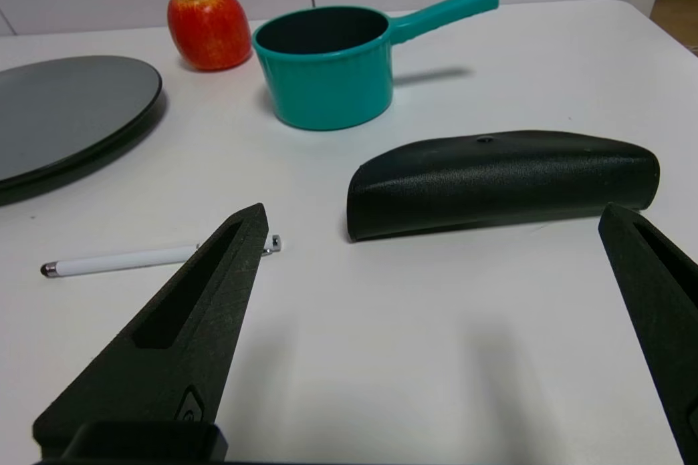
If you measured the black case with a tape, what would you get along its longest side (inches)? About 6.8 inches
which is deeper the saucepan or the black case The saucepan
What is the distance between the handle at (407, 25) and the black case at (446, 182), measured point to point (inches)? About 7.0 inches
